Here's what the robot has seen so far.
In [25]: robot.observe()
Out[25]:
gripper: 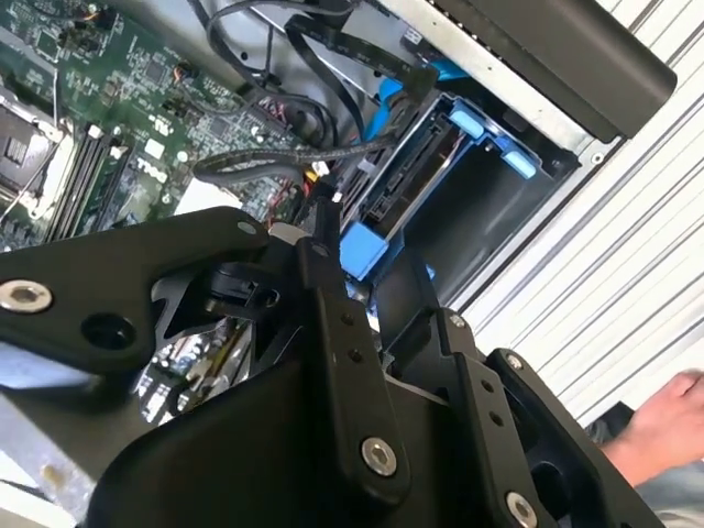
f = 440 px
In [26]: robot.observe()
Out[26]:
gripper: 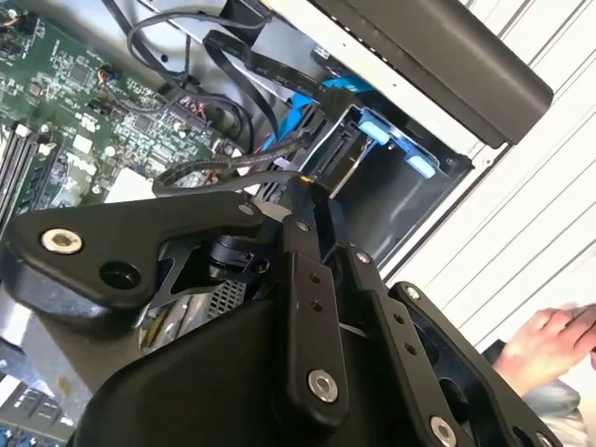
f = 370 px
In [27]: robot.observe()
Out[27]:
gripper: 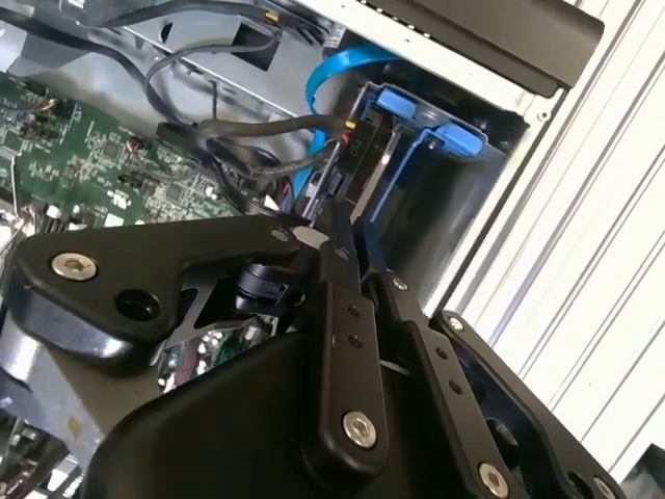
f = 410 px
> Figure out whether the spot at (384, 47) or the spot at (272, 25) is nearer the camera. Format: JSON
{"estimate": "spot at (384, 47)"}
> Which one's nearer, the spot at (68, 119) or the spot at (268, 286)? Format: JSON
{"estimate": "spot at (268, 286)"}
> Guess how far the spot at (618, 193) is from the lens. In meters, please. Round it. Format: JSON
{"estimate_m": 0.32}
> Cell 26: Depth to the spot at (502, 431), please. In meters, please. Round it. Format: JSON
{"estimate_m": 0.08}
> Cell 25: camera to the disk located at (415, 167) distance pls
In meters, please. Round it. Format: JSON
{"estimate_m": 0.21}
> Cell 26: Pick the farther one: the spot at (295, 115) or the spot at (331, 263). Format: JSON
{"estimate": "spot at (295, 115)"}
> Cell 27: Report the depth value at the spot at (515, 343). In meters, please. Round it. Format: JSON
{"estimate_m": 0.35}
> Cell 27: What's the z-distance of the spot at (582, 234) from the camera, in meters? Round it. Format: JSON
{"estimate_m": 0.33}
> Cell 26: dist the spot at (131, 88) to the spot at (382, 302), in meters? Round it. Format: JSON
{"estimate_m": 0.29}
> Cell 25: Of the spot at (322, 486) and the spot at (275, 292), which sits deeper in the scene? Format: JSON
{"estimate": "spot at (275, 292)"}
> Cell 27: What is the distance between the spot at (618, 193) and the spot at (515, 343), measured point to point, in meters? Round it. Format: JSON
{"estimate_m": 0.15}
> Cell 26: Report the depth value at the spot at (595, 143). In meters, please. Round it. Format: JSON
{"estimate_m": 0.34}
